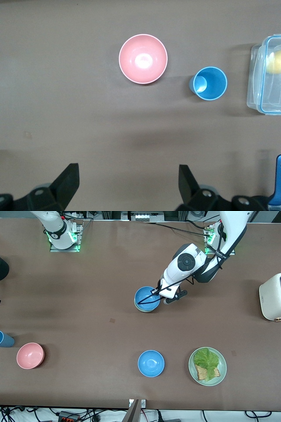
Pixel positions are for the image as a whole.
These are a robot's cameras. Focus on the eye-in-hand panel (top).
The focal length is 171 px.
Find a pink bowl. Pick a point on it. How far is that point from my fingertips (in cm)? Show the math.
Where the fingertips would meet: at (130, 168), depth ≈ 16.4 cm
Pink bowl: at (143, 59), depth ≈ 51.2 cm
Forward = object depth - fingertip depth = 51.2 - 16.4 = 34.8 cm
Right of the fingertips ≈ 1.6 cm
Down from the fingertips ≈ -20.2 cm
Total distance = √(forward² + right² + down²) = √(34.8² + 1.6² + (-20.2)²) = 40.3 cm
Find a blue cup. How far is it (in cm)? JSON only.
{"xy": [210, 84], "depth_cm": 49.5}
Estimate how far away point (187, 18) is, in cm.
50.8
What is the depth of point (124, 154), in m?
0.56
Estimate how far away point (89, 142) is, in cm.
55.8
